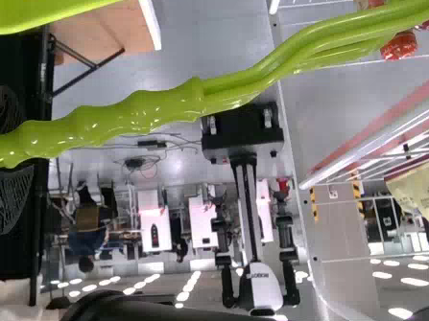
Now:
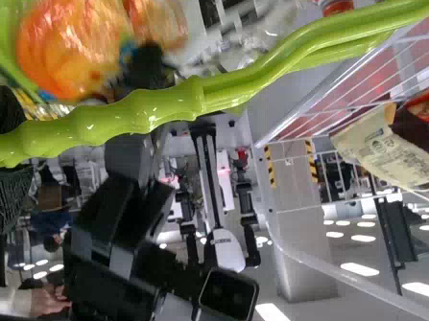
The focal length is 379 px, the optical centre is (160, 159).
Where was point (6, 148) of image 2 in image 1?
moved
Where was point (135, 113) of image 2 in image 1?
moved
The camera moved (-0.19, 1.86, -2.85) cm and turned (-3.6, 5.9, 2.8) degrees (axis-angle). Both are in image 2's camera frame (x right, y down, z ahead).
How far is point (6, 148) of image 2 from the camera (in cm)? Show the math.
Same point in image 1: it moved, so can't triangulate
Depth ≈ 13.9 cm
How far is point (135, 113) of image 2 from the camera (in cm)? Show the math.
Same point in image 1: it moved, so can't triangulate
Depth ≈ 13.5 cm
